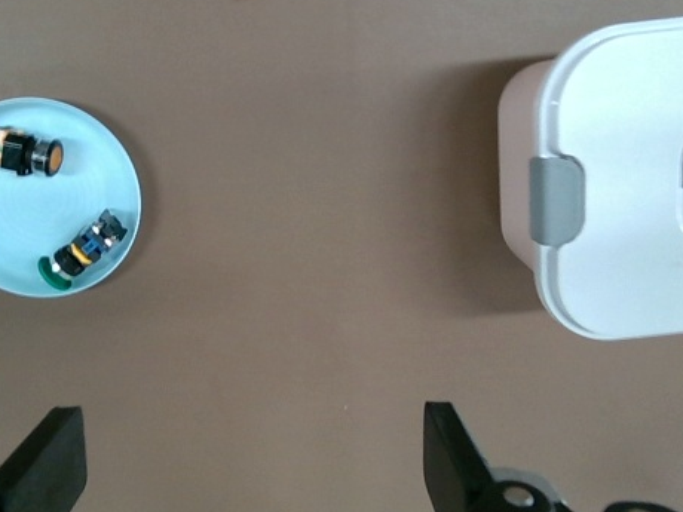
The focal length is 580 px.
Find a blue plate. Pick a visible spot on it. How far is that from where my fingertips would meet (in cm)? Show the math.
Where the fingertips would meet: at (258, 415), depth ≈ 16.4 cm
Blue plate: at (0, 220), depth ≈ 54.0 cm
Ahead = object depth - fingertip depth = 54.0 - 16.4 = 37.6 cm
Right of the fingertips ≈ -26.7 cm
Down from the fingertips ≈ -4.1 cm
Distance = sqrt(ahead^2 + right^2 + down^2) = sqrt(37.6^2 + (-26.7)^2 + (-4.1)^2) = 46.3 cm
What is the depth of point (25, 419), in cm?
58.0
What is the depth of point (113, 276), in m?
0.557
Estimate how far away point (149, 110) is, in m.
0.530
